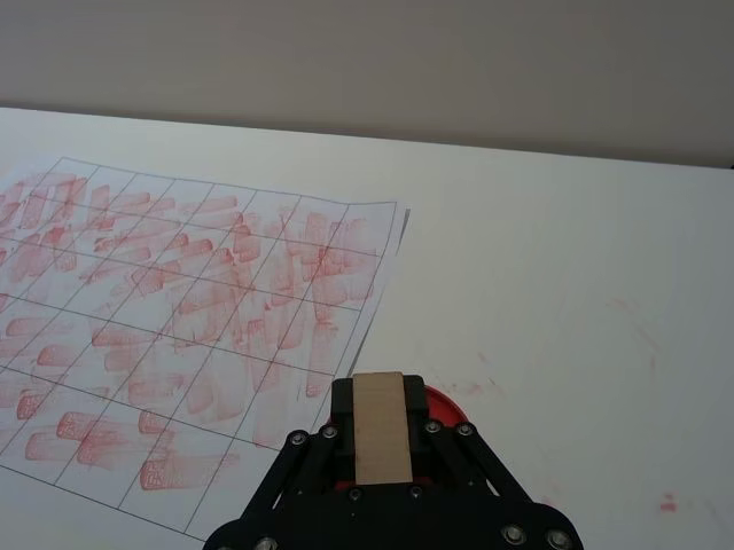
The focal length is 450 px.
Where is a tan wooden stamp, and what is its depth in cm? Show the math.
Position in the image: (377, 440)
Edges: (355, 429), (407, 426)
Size in pixels = sqrt((407 - 355)^2 + (429 - 426)^2) = 52 px
Actual size ≈ 1.7 cm
Distance = focal length * actual size / size in pixels = 450 * 1.7 / 52 = 14.7 cm
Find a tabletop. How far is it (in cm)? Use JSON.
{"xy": [641, 332], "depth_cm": 21.4}
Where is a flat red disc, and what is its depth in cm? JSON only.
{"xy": [442, 403], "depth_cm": 17.3}
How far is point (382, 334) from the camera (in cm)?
22.5
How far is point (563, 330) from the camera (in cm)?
21.8
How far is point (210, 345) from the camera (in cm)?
22.7
